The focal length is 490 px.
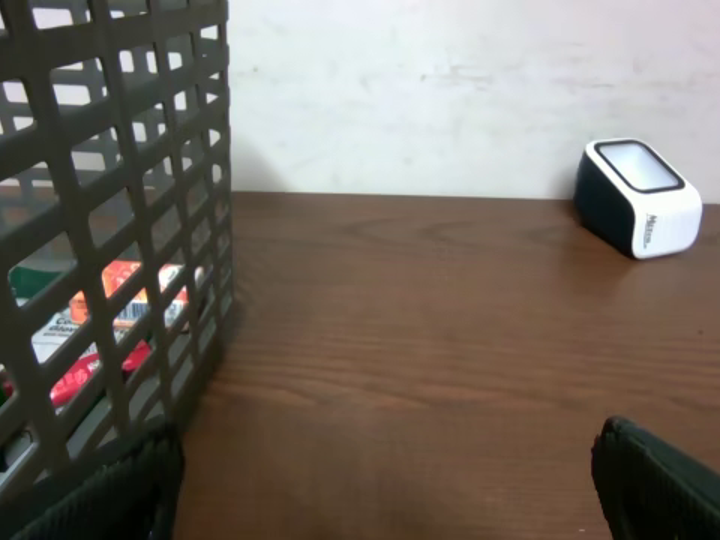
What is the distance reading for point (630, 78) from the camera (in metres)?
0.525

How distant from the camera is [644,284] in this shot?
1.426 ft

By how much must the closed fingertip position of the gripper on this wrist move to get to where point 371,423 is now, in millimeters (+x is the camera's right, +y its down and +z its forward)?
(4, 63, 212)

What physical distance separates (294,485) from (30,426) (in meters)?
0.153

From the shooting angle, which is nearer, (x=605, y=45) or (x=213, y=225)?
(x=213, y=225)

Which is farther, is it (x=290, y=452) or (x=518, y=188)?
(x=518, y=188)

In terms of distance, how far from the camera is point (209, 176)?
268mm

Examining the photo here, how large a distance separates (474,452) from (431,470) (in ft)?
0.099

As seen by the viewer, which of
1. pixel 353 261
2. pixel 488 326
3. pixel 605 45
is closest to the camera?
pixel 488 326

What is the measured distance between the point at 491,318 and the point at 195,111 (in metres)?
0.272

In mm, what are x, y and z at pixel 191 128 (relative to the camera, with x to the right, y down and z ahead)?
(-80, -67, 235)

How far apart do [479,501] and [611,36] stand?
1.617 feet

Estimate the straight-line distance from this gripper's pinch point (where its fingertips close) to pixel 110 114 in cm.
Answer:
14.5

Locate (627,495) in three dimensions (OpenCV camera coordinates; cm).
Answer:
(4.6, 3.9, 8.1)

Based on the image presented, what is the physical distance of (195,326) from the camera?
0.276m

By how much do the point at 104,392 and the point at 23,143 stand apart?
4.21 inches

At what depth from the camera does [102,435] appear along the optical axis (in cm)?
19.5

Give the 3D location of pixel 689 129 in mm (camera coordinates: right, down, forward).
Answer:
(387, -165, 549)

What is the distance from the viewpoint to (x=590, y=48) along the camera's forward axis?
1.682ft

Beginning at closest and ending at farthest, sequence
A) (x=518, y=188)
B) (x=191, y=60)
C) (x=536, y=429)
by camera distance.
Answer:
1. (x=191, y=60)
2. (x=536, y=429)
3. (x=518, y=188)

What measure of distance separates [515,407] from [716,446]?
0.397ft

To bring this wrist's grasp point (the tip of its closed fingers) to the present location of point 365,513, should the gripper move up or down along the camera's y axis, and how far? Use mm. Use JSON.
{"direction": "down", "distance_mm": 95}

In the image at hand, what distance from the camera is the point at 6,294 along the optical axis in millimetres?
135

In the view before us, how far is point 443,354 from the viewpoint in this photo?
36.1 cm

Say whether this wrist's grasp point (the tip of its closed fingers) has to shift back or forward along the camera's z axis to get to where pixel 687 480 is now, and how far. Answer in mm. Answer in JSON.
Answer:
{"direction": "back", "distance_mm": 29}

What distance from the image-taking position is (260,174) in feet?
2.023
